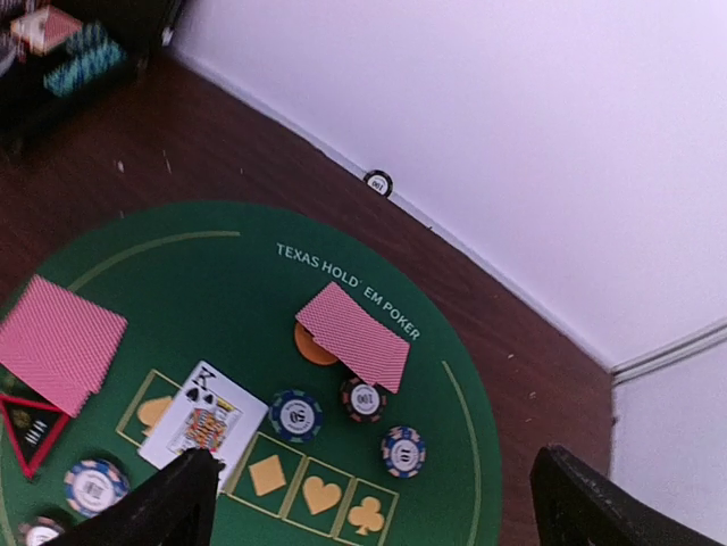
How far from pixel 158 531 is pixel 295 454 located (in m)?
0.23

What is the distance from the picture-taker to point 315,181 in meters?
0.42

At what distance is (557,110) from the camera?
1.122 ft

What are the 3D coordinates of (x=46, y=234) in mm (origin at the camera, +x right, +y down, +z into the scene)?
(-268, -29, 241)

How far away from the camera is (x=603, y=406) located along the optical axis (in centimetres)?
51.0

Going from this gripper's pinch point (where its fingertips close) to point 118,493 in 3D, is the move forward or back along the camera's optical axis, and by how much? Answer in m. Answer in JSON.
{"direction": "forward", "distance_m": 0.093}

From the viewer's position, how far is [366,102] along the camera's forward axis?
0.41m

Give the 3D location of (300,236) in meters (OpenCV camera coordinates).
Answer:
(-0.067, -0.033, 0.370)

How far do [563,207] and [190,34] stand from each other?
51.4 cm

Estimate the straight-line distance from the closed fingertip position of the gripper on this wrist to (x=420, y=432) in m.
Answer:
0.27

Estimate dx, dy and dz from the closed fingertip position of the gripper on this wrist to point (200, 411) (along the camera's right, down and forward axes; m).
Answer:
(-0.125, 0.049, 0.159)

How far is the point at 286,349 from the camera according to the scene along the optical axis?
0.31 m

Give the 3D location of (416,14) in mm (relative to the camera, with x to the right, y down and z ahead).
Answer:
(46, -249, 318)

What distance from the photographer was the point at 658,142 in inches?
12.50

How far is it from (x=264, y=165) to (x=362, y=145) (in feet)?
0.42

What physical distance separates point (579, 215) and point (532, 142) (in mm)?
115

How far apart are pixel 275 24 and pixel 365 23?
106 mm

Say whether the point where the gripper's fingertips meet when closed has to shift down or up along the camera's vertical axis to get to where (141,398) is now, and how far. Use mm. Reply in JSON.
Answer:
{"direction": "down", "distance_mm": 37}

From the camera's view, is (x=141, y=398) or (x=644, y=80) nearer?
(x=141, y=398)

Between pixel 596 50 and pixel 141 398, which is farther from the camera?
pixel 596 50

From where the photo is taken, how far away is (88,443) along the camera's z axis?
0.648 feet

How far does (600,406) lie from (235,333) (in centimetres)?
53.8

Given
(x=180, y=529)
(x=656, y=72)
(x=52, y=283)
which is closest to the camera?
(x=180, y=529)

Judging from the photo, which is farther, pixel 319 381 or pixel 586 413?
pixel 586 413

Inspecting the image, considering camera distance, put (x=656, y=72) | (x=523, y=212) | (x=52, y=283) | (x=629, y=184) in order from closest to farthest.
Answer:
1. (x=52, y=283)
2. (x=656, y=72)
3. (x=629, y=184)
4. (x=523, y=212)

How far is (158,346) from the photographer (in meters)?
0.26

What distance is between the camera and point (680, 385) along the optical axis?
0.47 meters
